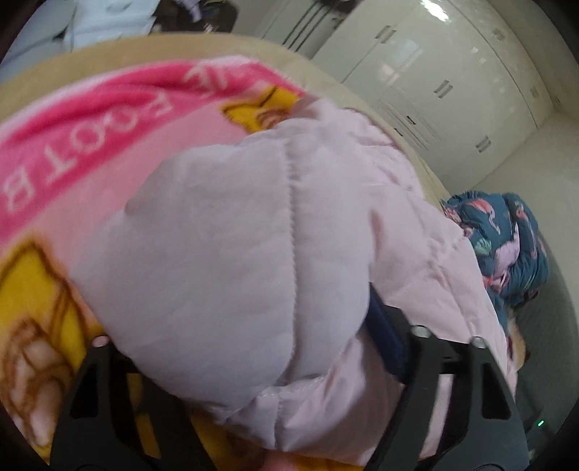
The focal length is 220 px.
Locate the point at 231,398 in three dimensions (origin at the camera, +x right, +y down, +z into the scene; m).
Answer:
(-0.018, 0.052, 0.053)

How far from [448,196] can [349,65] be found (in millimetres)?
1608

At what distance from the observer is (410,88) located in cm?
169.1

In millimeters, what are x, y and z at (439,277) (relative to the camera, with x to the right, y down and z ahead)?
(110, 35, 134)

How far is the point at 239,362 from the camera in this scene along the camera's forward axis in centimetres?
5.2

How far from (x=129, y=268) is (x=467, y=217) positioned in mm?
1105

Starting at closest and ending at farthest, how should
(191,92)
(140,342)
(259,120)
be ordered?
(140,342)
(191,92)
(259,120)

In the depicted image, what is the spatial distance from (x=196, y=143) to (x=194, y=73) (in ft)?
0.388

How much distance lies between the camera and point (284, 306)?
0.060 meters

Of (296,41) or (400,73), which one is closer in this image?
(400,73)

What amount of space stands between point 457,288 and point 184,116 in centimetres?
30.3

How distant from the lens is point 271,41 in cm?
218.0

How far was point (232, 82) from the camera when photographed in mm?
250

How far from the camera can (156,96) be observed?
7.14 inches

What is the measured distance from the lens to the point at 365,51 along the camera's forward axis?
158.8cm

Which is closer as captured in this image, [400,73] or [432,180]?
[432,180]

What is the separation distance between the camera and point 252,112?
0.275 metres
